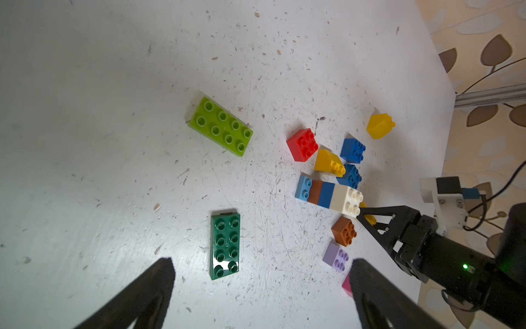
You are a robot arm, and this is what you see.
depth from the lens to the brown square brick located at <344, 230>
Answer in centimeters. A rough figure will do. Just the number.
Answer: 30
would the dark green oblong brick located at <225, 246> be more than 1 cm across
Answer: yes
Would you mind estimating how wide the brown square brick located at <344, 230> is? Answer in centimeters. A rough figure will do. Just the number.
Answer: 4
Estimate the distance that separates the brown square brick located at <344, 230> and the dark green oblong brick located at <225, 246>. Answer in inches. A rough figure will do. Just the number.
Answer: 8
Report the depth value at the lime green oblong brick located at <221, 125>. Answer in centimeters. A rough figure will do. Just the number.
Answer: 19
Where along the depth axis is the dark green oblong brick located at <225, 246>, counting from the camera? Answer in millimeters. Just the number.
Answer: 201
